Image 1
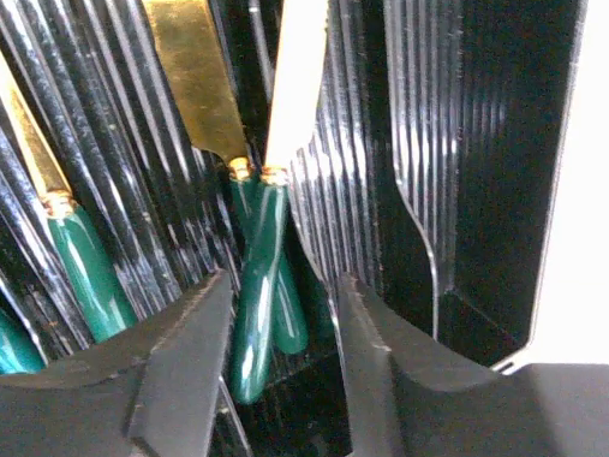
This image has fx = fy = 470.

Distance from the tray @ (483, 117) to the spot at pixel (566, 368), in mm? around 163 millimetres
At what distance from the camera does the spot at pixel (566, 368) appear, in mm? around 34 millimetres
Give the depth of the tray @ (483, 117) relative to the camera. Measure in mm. around 180 millimetres
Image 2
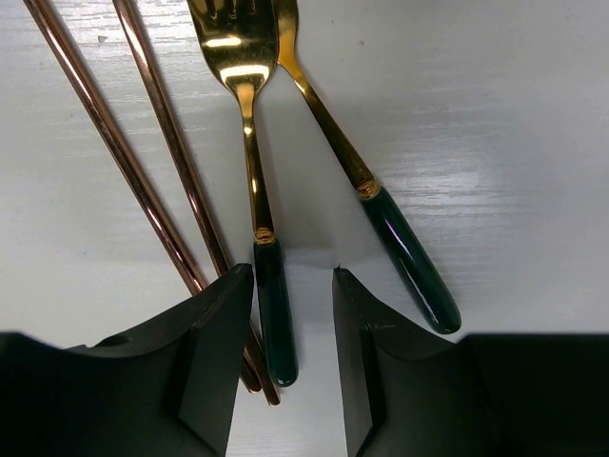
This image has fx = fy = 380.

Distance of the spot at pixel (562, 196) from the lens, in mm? around 142 millimetres
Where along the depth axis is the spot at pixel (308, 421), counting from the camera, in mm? around 211 millimetres
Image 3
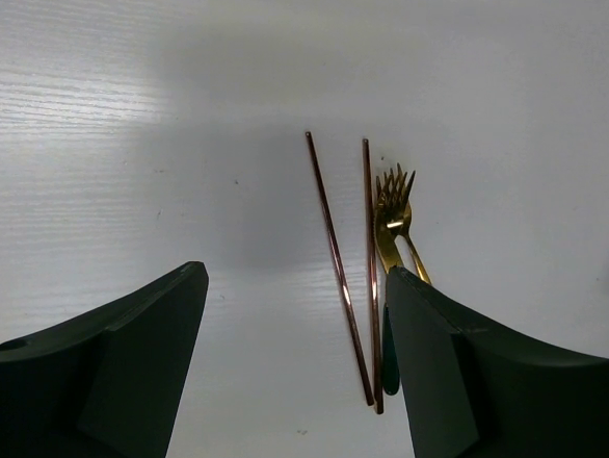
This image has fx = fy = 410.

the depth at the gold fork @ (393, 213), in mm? around 288 millimetres
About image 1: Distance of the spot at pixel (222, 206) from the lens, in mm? around 156 millimetres
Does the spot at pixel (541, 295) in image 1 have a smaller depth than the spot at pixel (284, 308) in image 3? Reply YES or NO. YES
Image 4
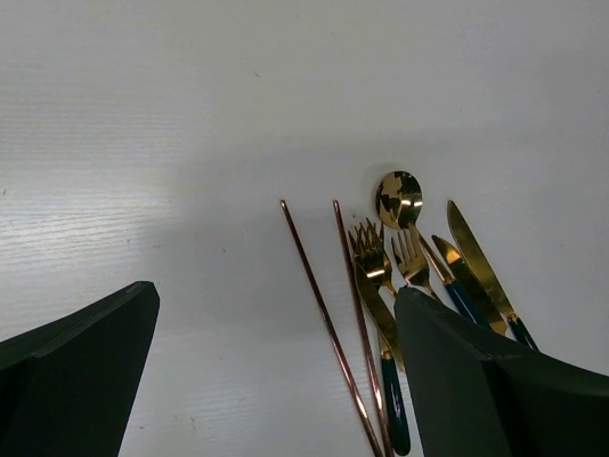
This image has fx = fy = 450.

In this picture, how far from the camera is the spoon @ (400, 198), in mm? around 330 millimetres
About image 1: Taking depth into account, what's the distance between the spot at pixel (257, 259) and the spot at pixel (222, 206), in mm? around 23 millimetres
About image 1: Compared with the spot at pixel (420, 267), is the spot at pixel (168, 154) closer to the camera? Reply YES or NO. YES
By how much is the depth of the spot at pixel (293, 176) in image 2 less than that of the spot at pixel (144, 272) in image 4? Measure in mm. 170 millimetres
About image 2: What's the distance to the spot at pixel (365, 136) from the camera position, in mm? around 128 millimetres
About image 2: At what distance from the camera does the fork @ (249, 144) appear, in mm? around 126 millimetres
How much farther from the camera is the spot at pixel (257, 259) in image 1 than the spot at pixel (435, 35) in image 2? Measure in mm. 34 millimetres
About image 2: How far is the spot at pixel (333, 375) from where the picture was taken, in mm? around 191 millimetres
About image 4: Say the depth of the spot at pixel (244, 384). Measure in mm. around 325 millimetres
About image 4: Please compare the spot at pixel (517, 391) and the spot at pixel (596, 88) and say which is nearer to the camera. the spot at pixel (517, 391)
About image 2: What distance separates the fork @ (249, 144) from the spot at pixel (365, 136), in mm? around 40 millimetres
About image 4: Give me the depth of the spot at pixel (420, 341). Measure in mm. around 123 millimetres
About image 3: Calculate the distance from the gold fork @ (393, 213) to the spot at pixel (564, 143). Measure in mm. around 158 millimetres
